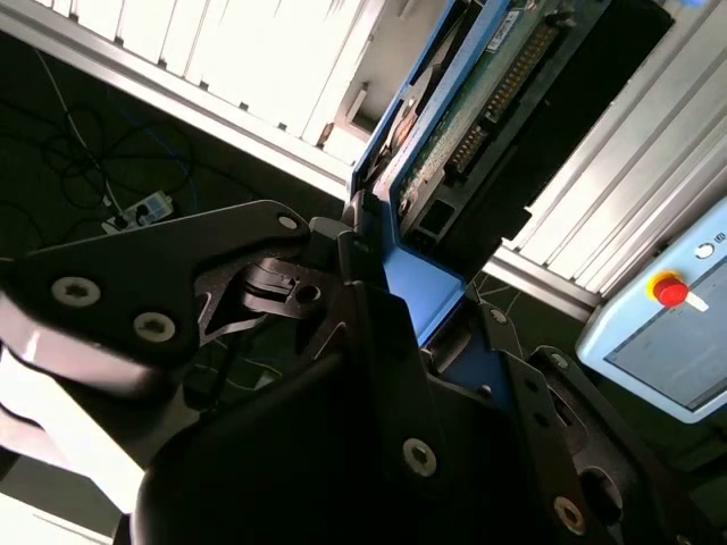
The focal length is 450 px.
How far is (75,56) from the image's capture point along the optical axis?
398mm

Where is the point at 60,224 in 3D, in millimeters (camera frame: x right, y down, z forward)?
(-939, -146, 1393)

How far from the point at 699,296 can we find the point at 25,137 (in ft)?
5.239

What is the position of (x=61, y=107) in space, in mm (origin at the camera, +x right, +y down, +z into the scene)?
(-829, -454, 1233)

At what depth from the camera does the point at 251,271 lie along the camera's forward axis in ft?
0.347

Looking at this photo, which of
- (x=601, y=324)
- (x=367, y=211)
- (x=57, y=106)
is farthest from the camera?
(x=57, y=106)

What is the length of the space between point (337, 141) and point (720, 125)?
36.2cm

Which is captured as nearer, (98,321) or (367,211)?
(98,321)

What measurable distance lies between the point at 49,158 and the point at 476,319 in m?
1.544

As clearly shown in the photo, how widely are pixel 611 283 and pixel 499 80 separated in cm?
47.3

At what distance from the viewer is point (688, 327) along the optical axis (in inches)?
19.45

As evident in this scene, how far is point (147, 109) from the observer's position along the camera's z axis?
4.041 feet

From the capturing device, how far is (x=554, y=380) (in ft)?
0.386

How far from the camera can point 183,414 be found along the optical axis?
0.070 m

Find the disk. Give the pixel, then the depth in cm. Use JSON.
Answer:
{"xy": [477, 98], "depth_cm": 12.5}

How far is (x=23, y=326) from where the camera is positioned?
2.46 inches

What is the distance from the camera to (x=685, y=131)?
423 millimetres
